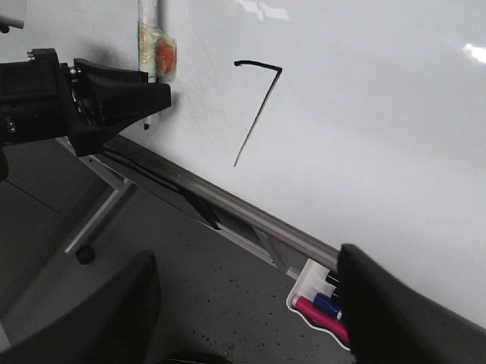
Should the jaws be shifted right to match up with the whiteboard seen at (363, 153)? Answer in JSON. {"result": true}
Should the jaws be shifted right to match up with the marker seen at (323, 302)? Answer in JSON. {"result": true}
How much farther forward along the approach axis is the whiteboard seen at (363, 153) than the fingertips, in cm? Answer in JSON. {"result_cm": 15}
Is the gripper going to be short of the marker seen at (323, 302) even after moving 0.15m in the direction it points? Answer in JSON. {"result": true}
